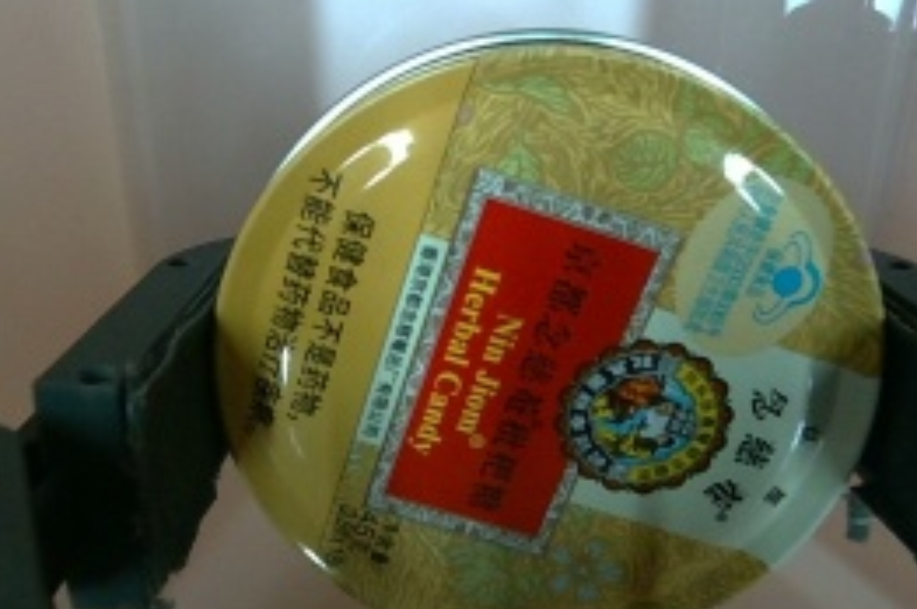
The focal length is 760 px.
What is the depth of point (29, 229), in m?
0.14
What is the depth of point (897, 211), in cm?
14.5
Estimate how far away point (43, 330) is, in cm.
14.9
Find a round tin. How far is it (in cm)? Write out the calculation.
Pixel: (547, 306)
Opposite edges: (322, 121), (768, 567)
Size in pixels = sqrt((768 - 322)**2 + (567 - 121)**2) = 631 px
True size ~ 6.1 cm
Distance from the camera = focal length * true size / size in pixels = 760 * 6.1 / 631 = 7.3 cm
